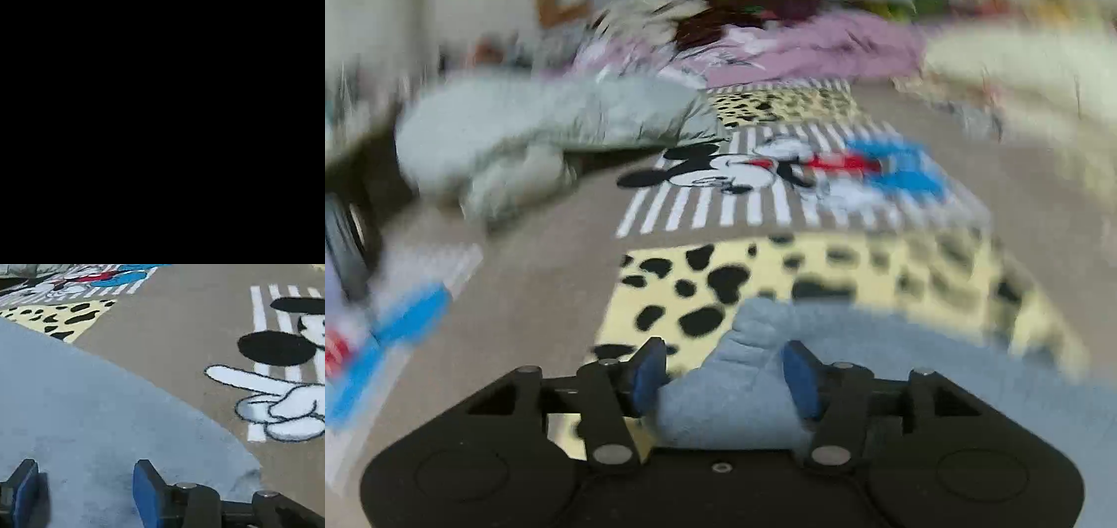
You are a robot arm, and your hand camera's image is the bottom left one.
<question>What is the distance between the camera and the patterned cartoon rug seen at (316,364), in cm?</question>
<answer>Approximately 26.0 cm</answer>
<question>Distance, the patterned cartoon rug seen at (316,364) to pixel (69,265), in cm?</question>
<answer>Approximately 70.2 cm</answer>
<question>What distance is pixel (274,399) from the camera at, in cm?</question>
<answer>Approximately 23.3 cm</answer>
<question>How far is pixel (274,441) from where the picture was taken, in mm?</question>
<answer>Approximately 199 mm</answer>
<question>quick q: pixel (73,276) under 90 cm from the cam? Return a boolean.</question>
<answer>True</answer>
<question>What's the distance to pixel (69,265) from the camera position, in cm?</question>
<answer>Approximately 81.2 cm</answer>
